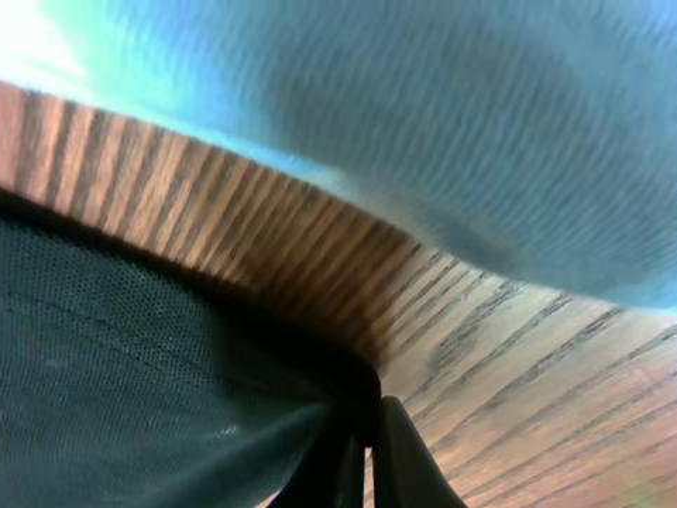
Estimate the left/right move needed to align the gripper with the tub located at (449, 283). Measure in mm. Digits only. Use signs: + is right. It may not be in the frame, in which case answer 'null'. null
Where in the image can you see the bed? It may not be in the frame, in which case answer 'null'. null
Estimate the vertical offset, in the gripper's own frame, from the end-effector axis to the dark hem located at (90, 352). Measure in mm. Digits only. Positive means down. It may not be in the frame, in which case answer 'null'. -11
